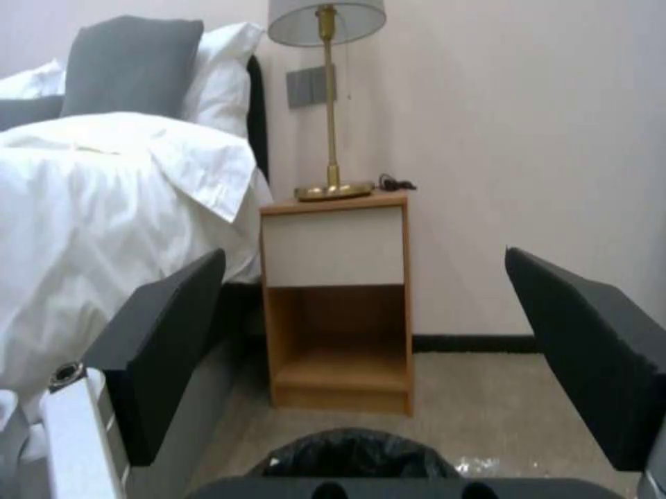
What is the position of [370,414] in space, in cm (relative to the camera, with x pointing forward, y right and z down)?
(90.9, 9.6, 32.8)

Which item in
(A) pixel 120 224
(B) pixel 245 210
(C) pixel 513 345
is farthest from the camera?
(C) pixel 513 345

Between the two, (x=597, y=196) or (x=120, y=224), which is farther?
(x=597, y=196)

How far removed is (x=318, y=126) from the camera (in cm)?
116.1

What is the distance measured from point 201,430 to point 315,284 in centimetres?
37.9

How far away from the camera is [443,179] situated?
43.24 inches

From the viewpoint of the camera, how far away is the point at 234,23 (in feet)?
3.782

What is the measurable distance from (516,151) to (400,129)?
14.11 inches

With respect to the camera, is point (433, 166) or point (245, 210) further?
point (433, 166)

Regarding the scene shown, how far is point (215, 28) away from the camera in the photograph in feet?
3.835

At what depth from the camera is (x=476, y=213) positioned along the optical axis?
109.2 cm

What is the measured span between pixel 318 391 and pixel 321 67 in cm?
77.5

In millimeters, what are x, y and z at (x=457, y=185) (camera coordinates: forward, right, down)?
(1092, 395, -160)

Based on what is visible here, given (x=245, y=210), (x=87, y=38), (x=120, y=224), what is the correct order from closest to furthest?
(x=120, y=224)
(x=245, y=210)
(x=87, y=38)

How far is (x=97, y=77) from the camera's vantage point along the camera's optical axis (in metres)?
0.862

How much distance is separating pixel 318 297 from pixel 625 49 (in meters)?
1.070

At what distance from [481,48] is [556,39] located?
205 millimetres

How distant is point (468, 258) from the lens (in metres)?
1.117

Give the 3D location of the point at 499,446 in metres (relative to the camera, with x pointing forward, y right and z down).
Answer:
(0.769, 0.375, 0.335)

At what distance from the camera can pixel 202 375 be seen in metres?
0.815

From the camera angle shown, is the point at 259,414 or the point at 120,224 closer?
the point at 120,224

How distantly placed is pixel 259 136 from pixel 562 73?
0.950 meters

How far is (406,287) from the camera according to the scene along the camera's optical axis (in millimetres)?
855
